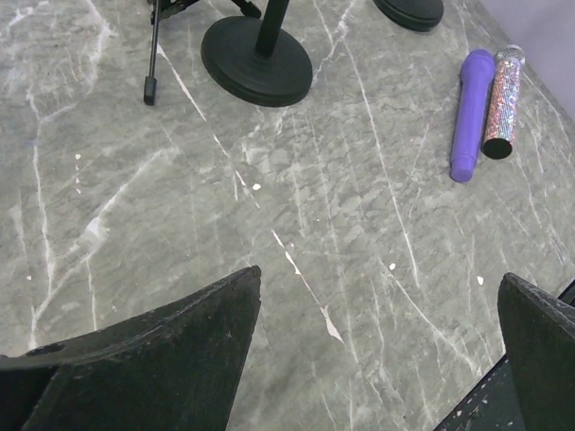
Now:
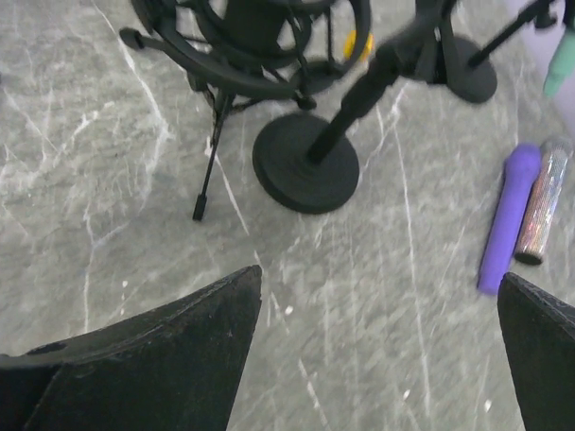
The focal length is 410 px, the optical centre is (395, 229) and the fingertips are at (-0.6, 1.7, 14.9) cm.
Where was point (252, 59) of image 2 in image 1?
out of view
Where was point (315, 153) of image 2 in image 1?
[261, 45]
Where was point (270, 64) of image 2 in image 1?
out of view
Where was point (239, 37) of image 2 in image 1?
out of view
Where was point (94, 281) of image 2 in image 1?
[43, 152]
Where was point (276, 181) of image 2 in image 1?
[227, 71]
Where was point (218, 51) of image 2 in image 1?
out of view
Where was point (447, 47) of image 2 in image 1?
out of view
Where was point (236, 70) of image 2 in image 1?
out of view
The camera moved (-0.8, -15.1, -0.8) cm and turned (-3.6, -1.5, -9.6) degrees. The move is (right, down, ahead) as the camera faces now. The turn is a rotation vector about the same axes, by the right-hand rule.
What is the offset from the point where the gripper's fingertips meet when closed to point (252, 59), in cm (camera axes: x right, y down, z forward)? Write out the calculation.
Same point in image 1: out of view, so can't triangulate
Estimated depth ≈ 17.2 cm
Right of the camera = (x − centre x) × depth ÷ focal length = (252 − 395) × 17.2 ÷ 410 = -6.0 cm
Down from the camera = (y − centre y) × depth ÷ focal length = (59 − 229) × 17.2 ÷ 410 = -7.1 cm
Offset = (right, down, depth) − fingertips = (-6.0, -7.1, 17.2) − (-0.6, 1.7, 14.9) = (-5.4, -8.8, 2.3) cm
Between the fingers? no
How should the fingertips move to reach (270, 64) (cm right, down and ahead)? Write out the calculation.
Same point in image 1: out of view, so can't triangulate
Estimated depth ≈ 17.6 cm
Right of the camera = (x − centre x) × depth ÷ focal length = (270 − 395) × 17.6 ÷ 410 = -5.4 cm
Down from the camera = (y − centre y) × depth ÷ focal length = (64 − 229) × 17.6 ÷ 410 = -7.1 cm
Offset = (right, down, depth) − fingertips = (-5.4, -7.1, 17.6) − (-0.6, 1.7, 14.9) = (-4.8, -8.8, 2.7) cm
Between the fingers? no
